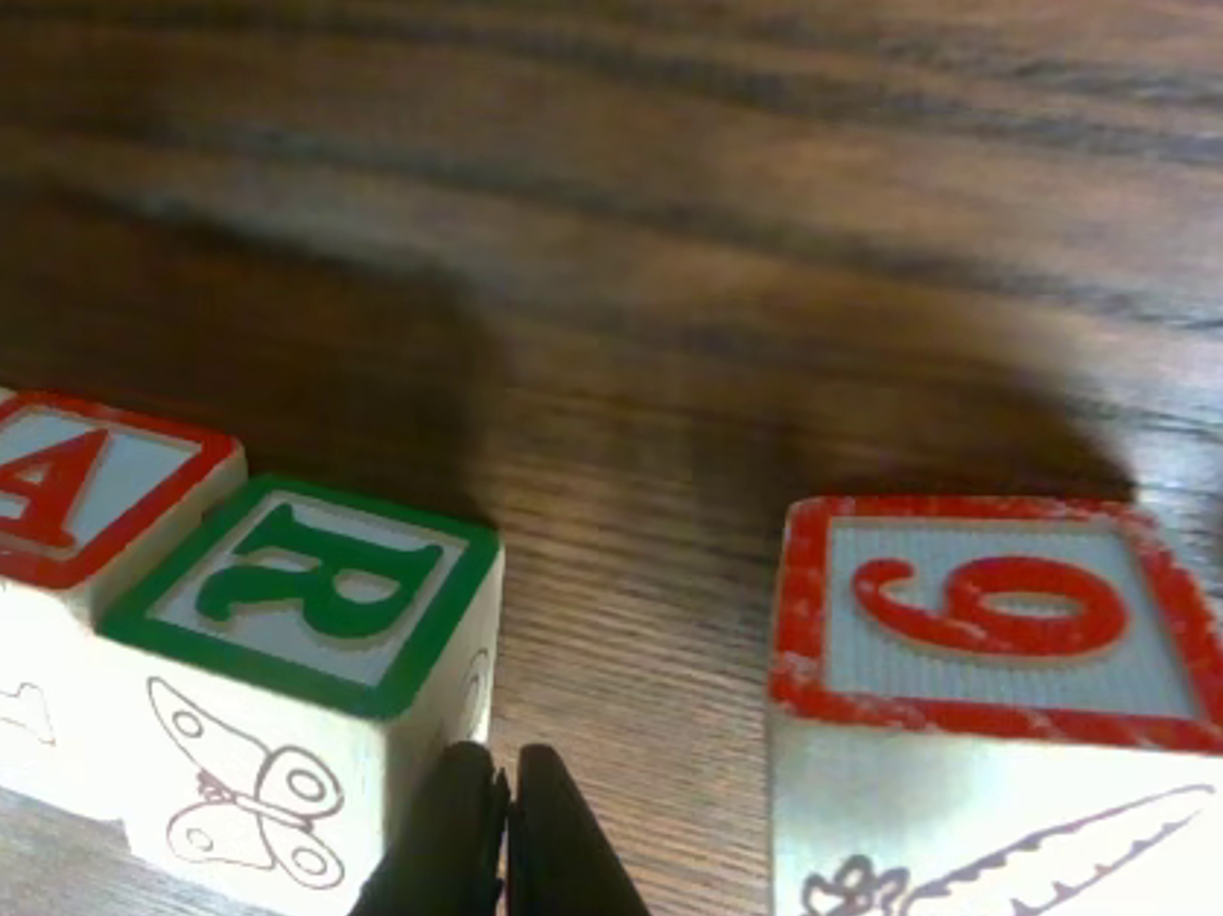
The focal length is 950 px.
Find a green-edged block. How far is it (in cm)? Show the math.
Location: (307, 602)
Opposite edges: (171, 552), (452, 630)
Apparent span = sqrt((452 - 171)**2 + (630 - 552)**2) = 292 px
True span ~ 2.9 cm
Distance = focal length * true span / apparent span = 950 * 2.9 / 292 = 9.4 cm
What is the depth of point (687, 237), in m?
0.08
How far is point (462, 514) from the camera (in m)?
0.10
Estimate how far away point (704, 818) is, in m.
0.11
